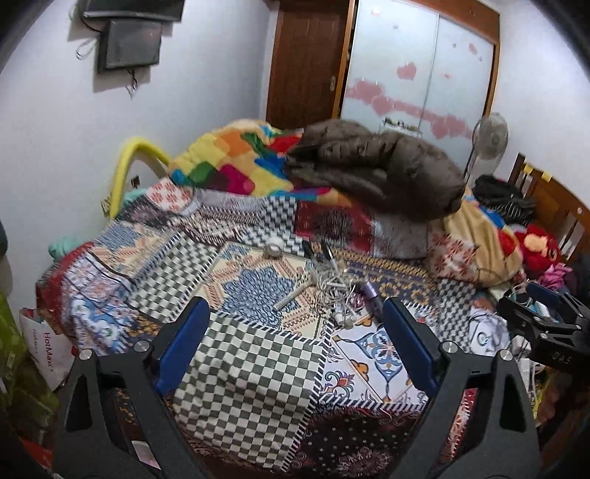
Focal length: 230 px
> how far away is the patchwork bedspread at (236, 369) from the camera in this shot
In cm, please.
26.8
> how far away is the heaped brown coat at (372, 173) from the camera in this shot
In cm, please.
53.0
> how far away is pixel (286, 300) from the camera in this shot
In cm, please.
36.7
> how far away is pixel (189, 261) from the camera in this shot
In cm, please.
41.9
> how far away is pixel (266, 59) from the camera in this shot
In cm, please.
214.0
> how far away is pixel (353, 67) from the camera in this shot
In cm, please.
157.7
